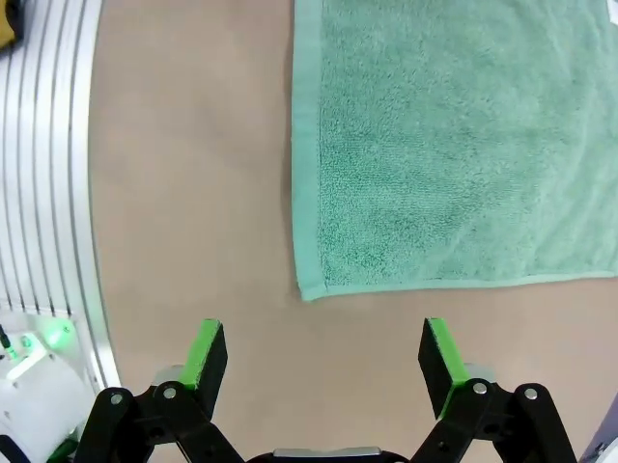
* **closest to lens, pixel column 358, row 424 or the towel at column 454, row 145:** The towel at column 454, row 145.
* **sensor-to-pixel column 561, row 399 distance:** 293 mm.
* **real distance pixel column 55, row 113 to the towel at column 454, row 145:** 408 mm.
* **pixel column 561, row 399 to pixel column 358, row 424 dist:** 244 mm.
